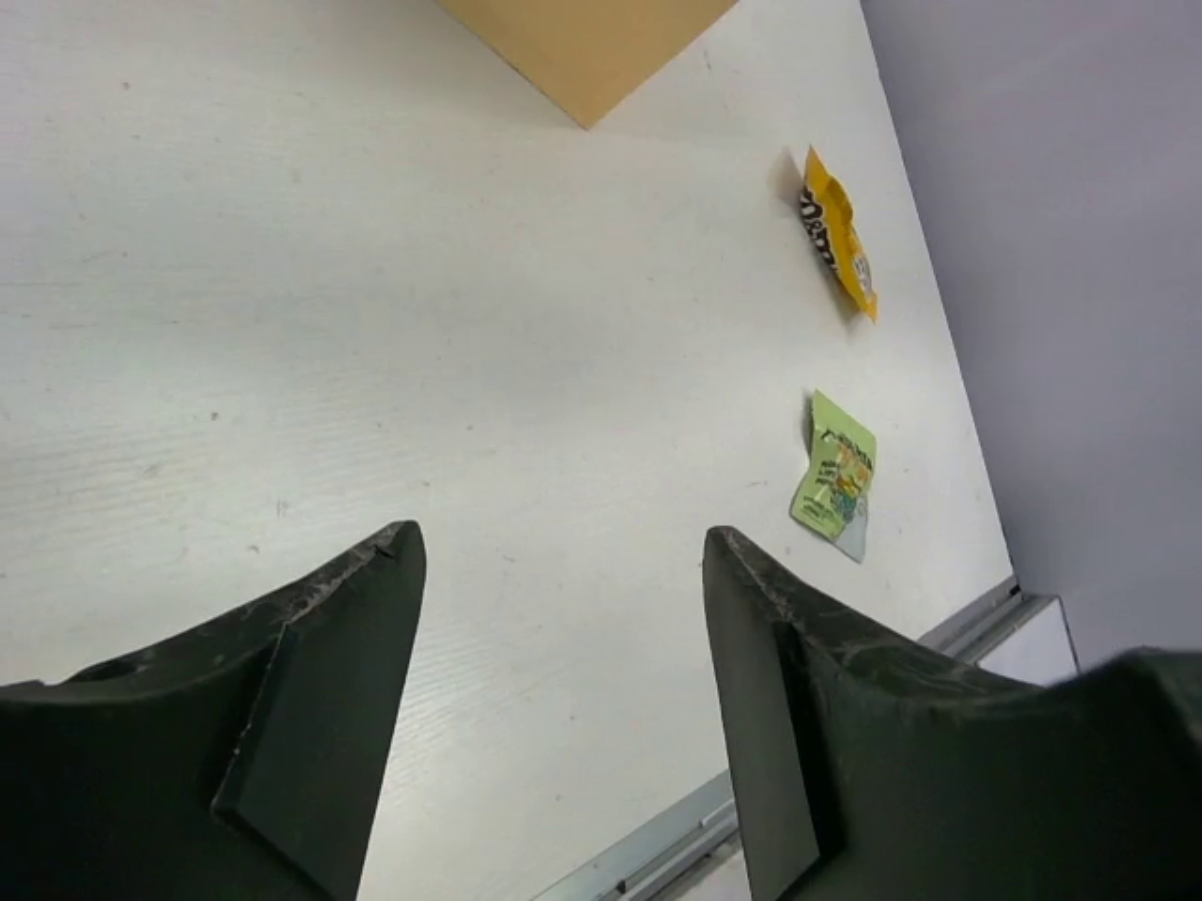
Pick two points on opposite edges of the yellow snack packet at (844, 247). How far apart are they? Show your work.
Real size ≈ 12.7 cm
Endpoints: (805, 169), (876, 312)
Apparent size = √((876 − 805)² + (312 − 169)²) = 160 px
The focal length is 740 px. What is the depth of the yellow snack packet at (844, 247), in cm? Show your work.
Depth = focal length × real size ÷ apparent size = 740 × 12.7 ÷ 160 = 58.7 cm
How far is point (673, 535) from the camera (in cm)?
43.6
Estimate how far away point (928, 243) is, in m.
0.759
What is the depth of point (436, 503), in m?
0.347
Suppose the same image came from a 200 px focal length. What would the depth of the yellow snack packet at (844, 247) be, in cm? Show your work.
Depth = focal length × real size ÷ apparent size = 200 × 12.7 ÷ 160 = 15.9 cm
